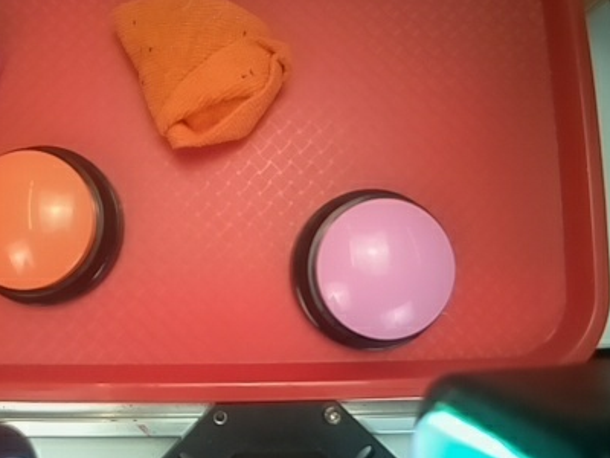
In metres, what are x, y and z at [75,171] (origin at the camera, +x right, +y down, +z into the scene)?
(-0.112, -0.029, 0.237)

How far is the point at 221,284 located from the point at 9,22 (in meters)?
0.197

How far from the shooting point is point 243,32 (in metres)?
0.267

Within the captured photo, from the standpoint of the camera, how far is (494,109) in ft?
1.045

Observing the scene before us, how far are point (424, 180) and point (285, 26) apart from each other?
0.121m

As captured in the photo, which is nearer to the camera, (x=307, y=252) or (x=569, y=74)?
(x=307, y=252)

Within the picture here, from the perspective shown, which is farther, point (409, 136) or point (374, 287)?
point (409, 136)

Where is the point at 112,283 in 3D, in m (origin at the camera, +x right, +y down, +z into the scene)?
(-0.105, 0.029, 0.266)

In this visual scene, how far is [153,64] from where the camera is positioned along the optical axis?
0.862ft

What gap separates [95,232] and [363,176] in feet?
0.499

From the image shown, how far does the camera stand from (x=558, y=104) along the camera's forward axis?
324 millimetres

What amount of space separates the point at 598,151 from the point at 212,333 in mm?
246

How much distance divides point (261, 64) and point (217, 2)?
41 mm

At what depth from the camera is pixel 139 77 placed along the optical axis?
0.269 m

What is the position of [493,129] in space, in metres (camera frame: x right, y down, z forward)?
(0.112, -0.059, 0.316)

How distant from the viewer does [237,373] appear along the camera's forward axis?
263 millimetres

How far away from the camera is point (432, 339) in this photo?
292 mm

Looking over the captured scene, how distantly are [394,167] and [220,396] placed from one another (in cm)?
16.2

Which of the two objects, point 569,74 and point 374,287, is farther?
point 569,74

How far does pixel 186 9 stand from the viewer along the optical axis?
26.6 centimetres

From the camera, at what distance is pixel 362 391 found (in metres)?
0.266
